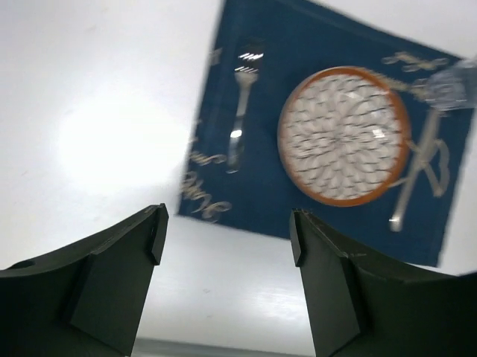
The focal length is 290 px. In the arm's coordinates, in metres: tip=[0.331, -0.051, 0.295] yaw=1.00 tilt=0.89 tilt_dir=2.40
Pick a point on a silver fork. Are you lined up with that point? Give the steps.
Silver fork: at (247, 68)
Spot straight below the gripper: (196, 190)
Gap right in the image ≈ 0.074 m
Gap up in the image ≈ 0.182 m
Image right, in the arm's axes = (cos(yaw), sin(yaw)) = (cos(1.00), sin(1.00)) = (0.540, 0.841)
Image up, in the arm's axes = (-sin(yaw), cos(yaw)) = (-0.841, 0.540)
Move = gap right × image right + gap up × image up = 0.074 × (0.540, 0.841) + 0.182 × (-0.841, 0.540) = (-0.113, 0.161) m
Target = tip + move = (0.331, -0.051) + (-0.113, 0.161) = (0.218, 0.110) m
Length of the move = √((-0.113)² + 0.161²) = 0.197 m
Lined up (within 0.02 m)? 0.197 ≥ 0.02, so no
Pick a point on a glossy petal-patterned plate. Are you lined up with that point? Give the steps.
Glossy petal-patterned plate: at (343, 128)
Spot straight below the gripper: (196, 190)
Gap right in the image ≈ 0.230 m
Gap up in the image ≈ 0.099 m
Image right, in the arm's axes = (cos(yaw), sin(yaw)) = (cos(1.00), sin(1.00)) = (0.540, 0.841)
Image up, in the arm's axes = (-sin(yaw), cos(yaw)) = (-0.841, 0.540)
Move = gap right × image right + gap up × image up = 0.230 × (0.540, 0.841) + 0.099 × (-0.841, 0.540) = (0.041, 0.247) m
Target = tip + move = (0.331, -0.051) + (0.041, 0.247) = (0.372, 0.196) m
Length of the move = √(0.041² + 0.247²) = 0.250 m
Lined up (within 0.02 m)? 0.250 ≥ 0.02, so no
